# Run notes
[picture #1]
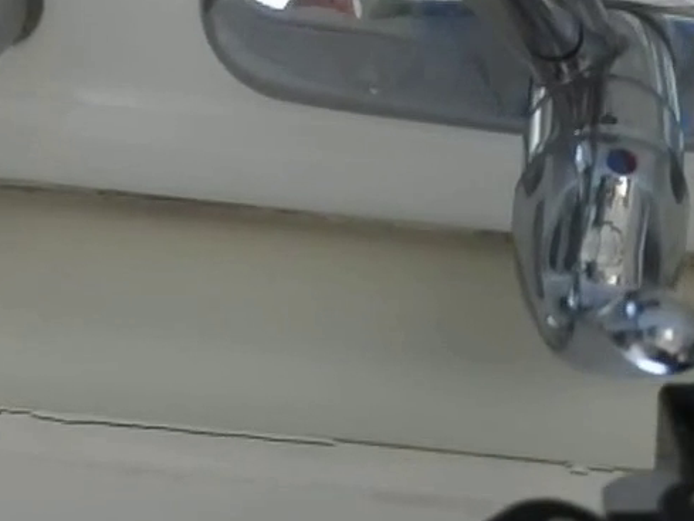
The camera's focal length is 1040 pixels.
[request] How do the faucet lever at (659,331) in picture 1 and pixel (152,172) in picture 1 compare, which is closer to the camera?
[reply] It looks like the faucet lever at (659,331) in picture 1 is nearer.
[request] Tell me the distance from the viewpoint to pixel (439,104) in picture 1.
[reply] 0.358 meters from the camera.
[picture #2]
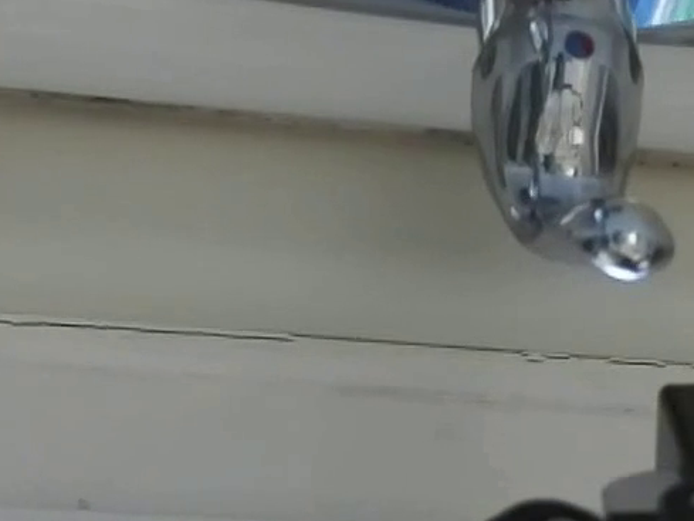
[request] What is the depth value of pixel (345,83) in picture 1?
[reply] Somewhere near 0.359 meters.
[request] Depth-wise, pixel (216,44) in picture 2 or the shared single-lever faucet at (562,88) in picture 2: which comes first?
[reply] That's the shared single-lever faucet at (562,88) in picture 2.
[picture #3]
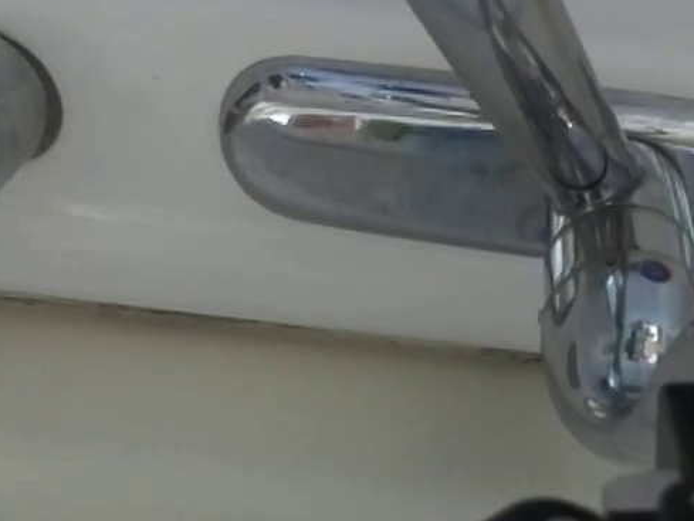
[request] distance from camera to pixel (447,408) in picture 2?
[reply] Roughly 0.361 meters.
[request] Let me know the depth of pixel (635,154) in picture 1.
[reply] About 0.261 meters from the camera.
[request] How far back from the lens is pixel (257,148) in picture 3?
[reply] I'd estimate 0.355 meters.
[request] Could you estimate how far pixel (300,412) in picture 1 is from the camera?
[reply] That's 0.376 meters.
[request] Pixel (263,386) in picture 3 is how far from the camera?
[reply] 0.400 meters, roughly.
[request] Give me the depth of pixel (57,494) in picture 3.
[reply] It's roughly 0.376 meters from the lens.
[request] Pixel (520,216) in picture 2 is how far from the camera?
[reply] 0.259 meters from the camera.
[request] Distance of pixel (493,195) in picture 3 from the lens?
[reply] That's 0.349 meters.
